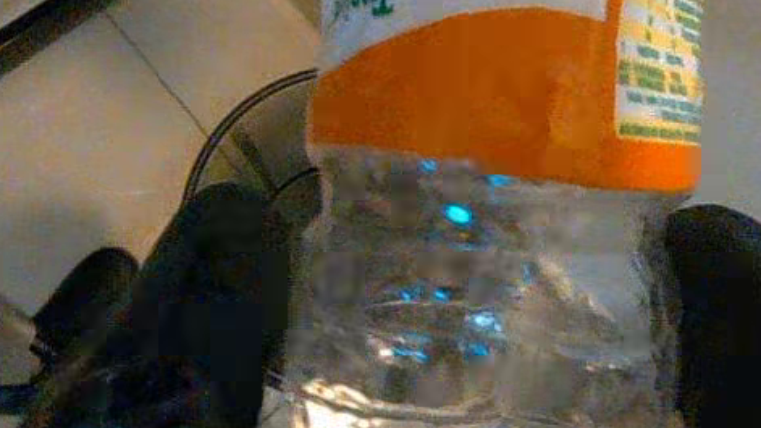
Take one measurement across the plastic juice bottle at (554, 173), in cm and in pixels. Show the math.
True size ≈ 4.7 cm
Edge pixels: (323, 167), (697, 177)
Size in the image = √((697 - 323)² + (177 - 167)²) = 374 px
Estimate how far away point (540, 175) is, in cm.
7.1
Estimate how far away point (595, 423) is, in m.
0.080
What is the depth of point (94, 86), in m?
0.678
